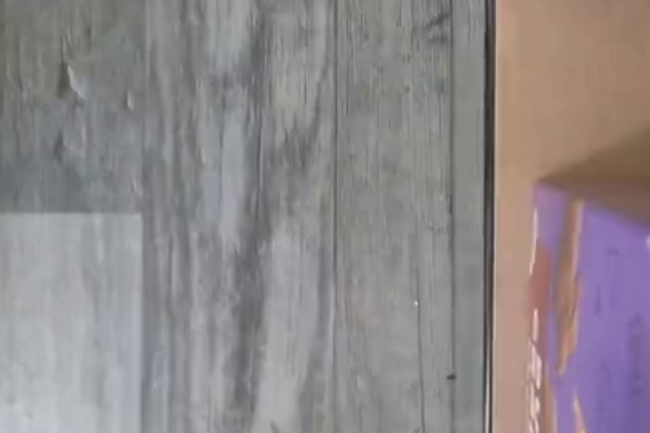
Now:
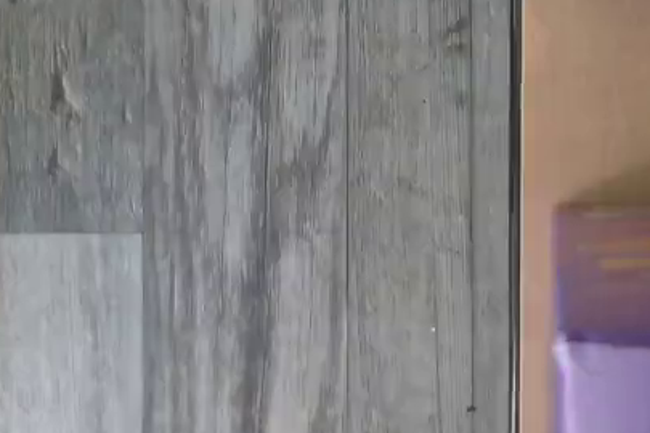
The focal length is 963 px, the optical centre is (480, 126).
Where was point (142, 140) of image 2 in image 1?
[142, 125]
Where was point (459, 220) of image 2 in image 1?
[440, 200]
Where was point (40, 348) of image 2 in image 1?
[46, 320]
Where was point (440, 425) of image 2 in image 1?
[421, 392]
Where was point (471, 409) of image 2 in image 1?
[450, 377]
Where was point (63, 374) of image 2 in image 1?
[67, 344]
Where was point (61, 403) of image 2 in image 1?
[66, 371]
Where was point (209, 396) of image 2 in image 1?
[205, 365]
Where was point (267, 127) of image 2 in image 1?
[260, 113]
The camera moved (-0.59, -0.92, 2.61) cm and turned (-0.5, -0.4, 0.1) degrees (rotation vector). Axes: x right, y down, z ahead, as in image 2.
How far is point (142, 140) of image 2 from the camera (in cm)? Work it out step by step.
In image 1: (142, 125)
Lens distortion: small
Corrected for the turn = (142, 125) rotated by (0.5, 0.4, -0.1) degrees = (150, 117)
Disparity in y = 117 - 140 = -23 px
Pixels from centre = 117 - 126 = -9 px
Depth = (focal length * move down - pixels from centre * move ahead) / disparity = (963 * (-0.92) - (-9) * 2.61) / (-23) = (-885.96 - (-23.49)) / (-23) = -862.47 / (-23) = 37.5 cm
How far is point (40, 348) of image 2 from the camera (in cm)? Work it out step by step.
In image 1: (46, 320)
Lens distortion: small
Corrected for the turn = (46, 320) rotated by (0.5, 0.4, -0.1) degrees = (55, 311)
Disparity in y = 311 - 348 = -37 px
Pixels from centre = 311 - 126 = 185 px
Depth = (focal length * move down - pixels from centre * move ahead) / disparity = (963 * (-0.92) - 185 * 2.61) / (-37) = (-885.96 - 482.85) / (-37) = -1368.81 / (-37) = 37.0 cm
